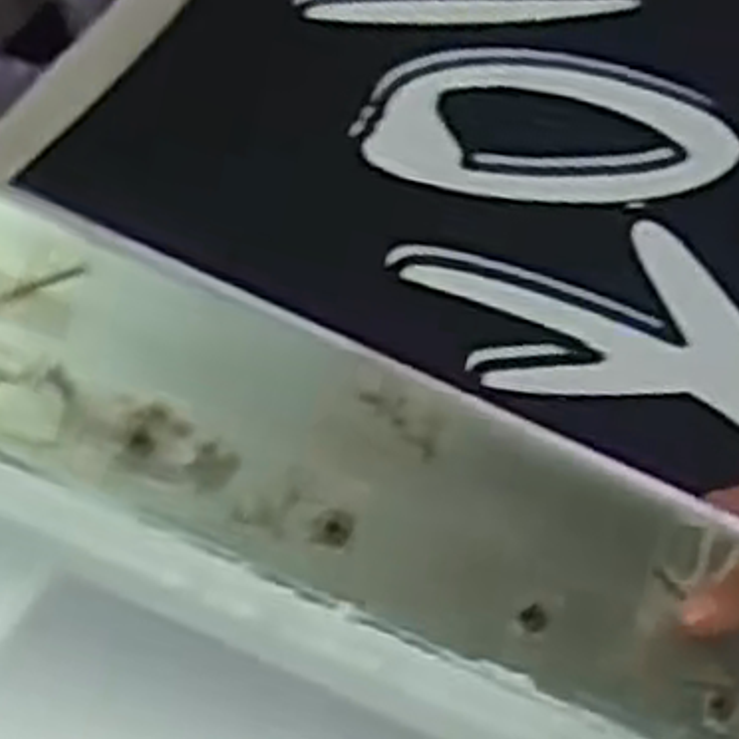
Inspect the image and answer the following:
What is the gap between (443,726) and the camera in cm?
54.2

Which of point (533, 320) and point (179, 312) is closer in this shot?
point (179, 312)

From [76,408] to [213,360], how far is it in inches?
2.09

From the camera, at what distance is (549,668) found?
1.774ft

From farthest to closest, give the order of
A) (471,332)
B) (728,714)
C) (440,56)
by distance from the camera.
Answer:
1. (440,56)
2. (471,332)
3. (728,714)

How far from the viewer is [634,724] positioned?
1.763ft

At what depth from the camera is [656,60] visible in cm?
86.7

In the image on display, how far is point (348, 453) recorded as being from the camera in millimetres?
546

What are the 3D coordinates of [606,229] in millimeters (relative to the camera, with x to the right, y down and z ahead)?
(130, -76, 798)

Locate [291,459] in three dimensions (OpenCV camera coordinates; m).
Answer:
(-0.029, 0.034, 0.547)

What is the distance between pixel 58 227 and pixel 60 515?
10.7 centimetres

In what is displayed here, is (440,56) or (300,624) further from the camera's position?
(440,56)

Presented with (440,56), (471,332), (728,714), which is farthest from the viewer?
(440,56)

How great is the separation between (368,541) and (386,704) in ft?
0.199

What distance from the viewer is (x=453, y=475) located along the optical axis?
0.547 metres

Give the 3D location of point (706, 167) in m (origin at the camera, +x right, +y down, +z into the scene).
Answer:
(0.194, -0.116, 0.839)

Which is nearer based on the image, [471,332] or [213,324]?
[213,324]

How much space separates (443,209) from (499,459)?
296mm

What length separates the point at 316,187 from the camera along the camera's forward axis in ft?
2.660

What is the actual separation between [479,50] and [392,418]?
408 millimetres

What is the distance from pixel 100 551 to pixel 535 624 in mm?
162

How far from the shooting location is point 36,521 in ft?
1.792

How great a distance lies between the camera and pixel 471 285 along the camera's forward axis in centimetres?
77.6
